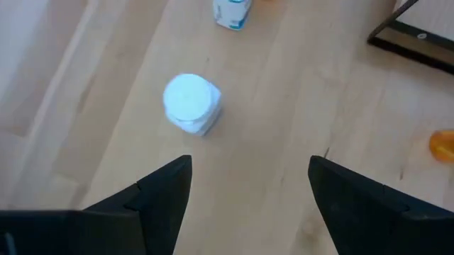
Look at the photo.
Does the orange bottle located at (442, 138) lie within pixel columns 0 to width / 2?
No
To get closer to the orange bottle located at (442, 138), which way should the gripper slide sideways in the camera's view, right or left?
Right
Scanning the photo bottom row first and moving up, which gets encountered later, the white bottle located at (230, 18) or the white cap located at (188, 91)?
The white bottle
